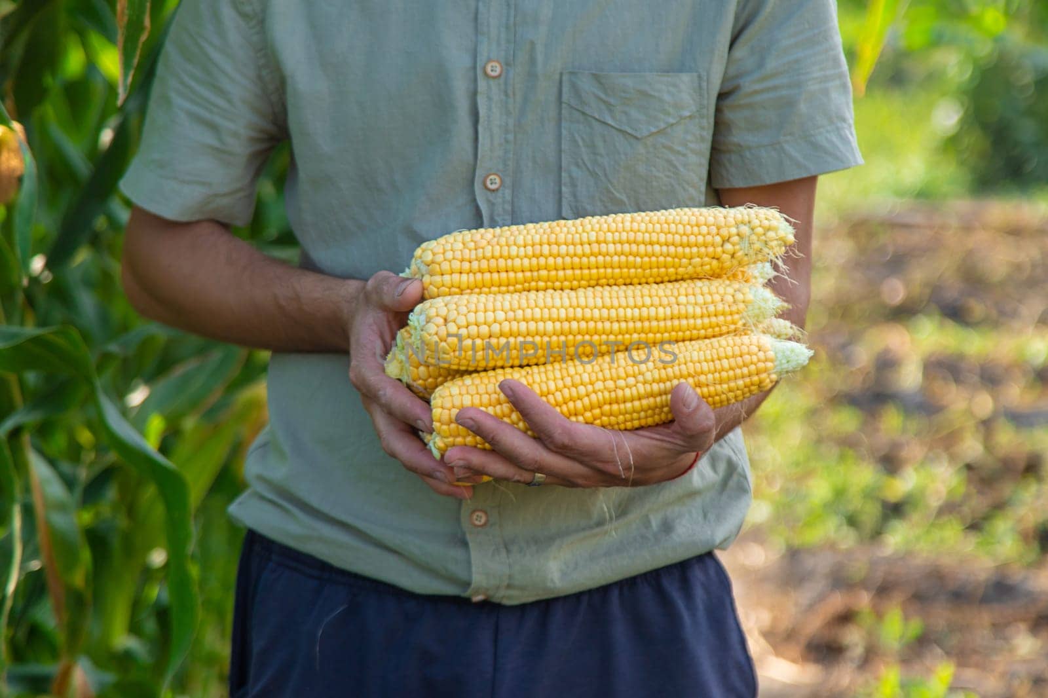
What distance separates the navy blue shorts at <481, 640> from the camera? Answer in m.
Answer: 1.115
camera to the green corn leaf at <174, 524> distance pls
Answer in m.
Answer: 1.214
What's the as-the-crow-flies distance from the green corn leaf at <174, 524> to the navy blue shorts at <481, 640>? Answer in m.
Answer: 0.257
